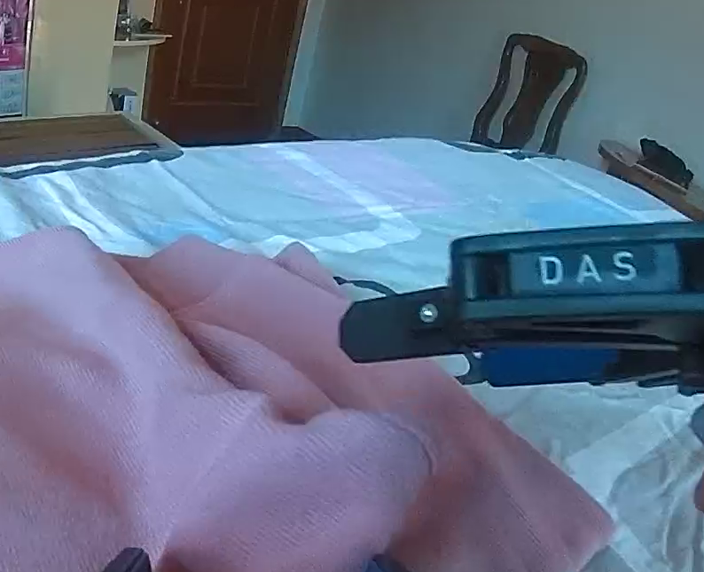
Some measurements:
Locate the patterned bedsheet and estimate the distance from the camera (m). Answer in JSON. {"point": [455, 199], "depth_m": 0.61}
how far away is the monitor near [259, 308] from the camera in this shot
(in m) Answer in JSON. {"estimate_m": null}
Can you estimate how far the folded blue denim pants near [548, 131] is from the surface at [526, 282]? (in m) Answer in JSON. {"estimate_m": null}
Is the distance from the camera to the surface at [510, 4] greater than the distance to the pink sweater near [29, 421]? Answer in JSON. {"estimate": true}
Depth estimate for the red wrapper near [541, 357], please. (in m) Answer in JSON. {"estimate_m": null}
